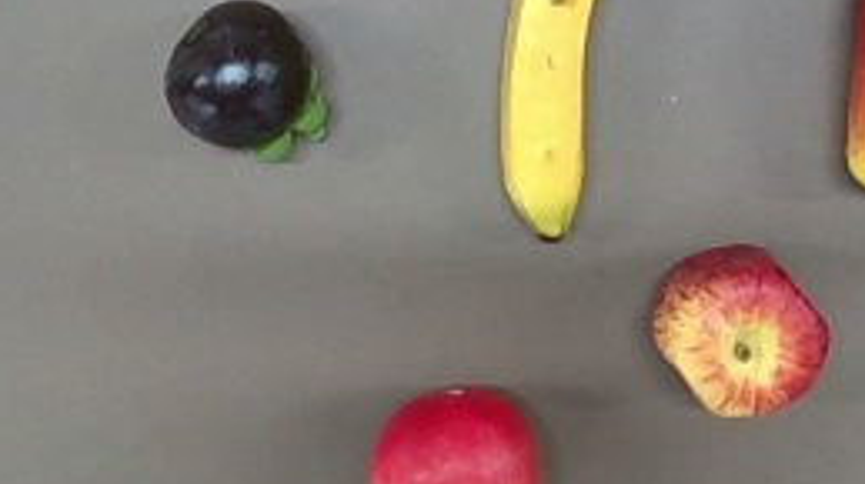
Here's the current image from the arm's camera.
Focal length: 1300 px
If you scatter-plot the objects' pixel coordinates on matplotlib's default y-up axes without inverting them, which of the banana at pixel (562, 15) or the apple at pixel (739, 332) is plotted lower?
the banana
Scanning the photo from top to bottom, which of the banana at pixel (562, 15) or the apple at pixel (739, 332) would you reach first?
the banana
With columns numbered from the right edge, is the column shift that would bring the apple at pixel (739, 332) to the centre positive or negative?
positive
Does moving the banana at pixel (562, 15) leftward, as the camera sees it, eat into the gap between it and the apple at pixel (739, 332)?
no
